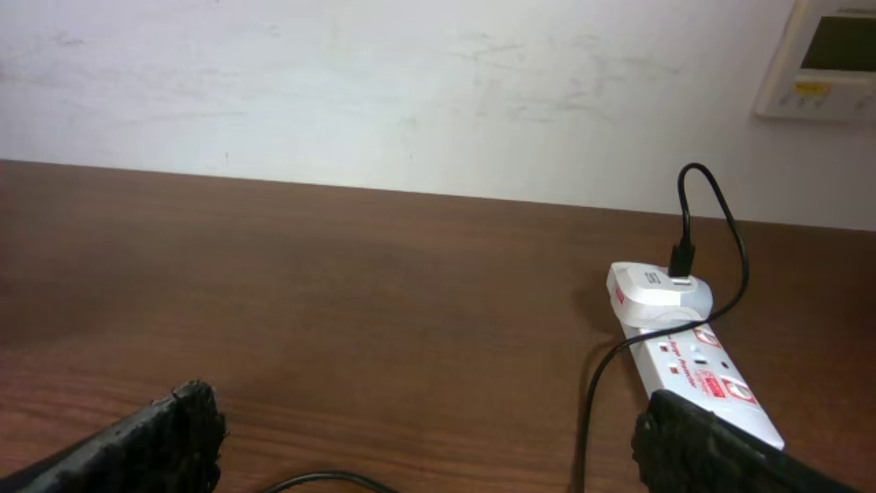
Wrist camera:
From the lens, the white adapter is about 31.2 cm away.
Relative to the gripper, the white adapter is on the right.
